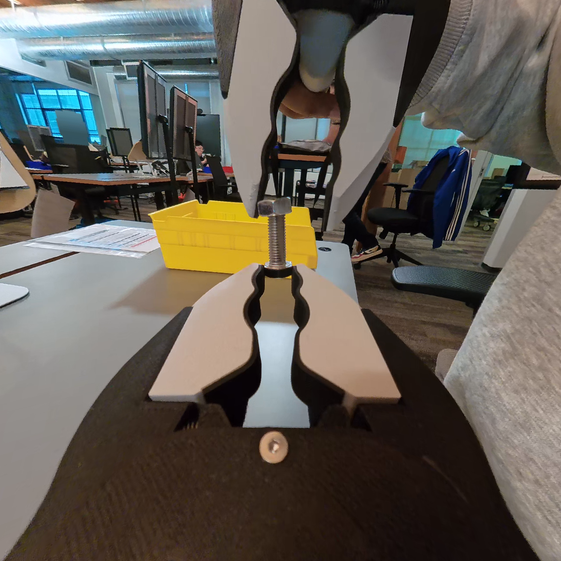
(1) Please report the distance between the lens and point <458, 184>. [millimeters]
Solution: Somewhere near 1855 millimeters.
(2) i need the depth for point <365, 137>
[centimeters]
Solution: I'd estimate 11.4 centimeters.
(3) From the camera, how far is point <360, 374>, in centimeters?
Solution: The camera is 6.9 centimeters from point <360, 374>.
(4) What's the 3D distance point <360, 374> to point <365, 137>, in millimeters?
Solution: Straight line: 105 millimeters.
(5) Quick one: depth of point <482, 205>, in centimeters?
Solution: 434.1 centimeters.
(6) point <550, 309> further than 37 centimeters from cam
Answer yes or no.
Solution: no
